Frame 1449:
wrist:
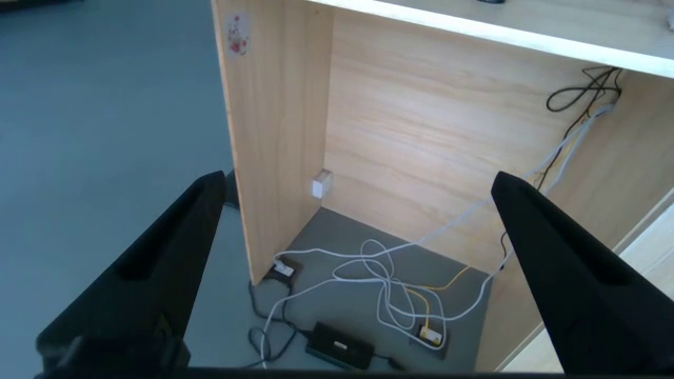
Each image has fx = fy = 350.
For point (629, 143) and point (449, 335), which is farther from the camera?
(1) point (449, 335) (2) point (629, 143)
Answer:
(1) point (449, 335)
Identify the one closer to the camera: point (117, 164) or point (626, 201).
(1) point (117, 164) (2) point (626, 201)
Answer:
(2) point (626, 201)
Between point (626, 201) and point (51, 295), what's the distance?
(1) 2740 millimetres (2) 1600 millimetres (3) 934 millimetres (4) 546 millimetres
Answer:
(2) 1600 millimetres
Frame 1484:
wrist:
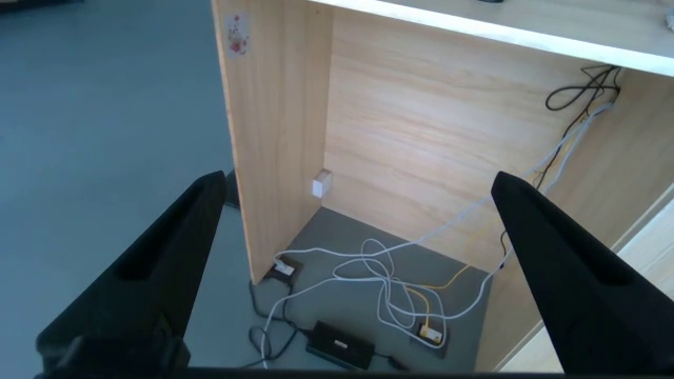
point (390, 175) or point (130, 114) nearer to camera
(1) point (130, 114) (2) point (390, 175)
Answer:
(2) point (390, 175)
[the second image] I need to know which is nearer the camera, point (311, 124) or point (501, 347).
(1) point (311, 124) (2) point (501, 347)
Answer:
(2) point (501, 347)
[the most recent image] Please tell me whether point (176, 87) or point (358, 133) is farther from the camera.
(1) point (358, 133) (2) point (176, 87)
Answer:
(2) point (176, 87)
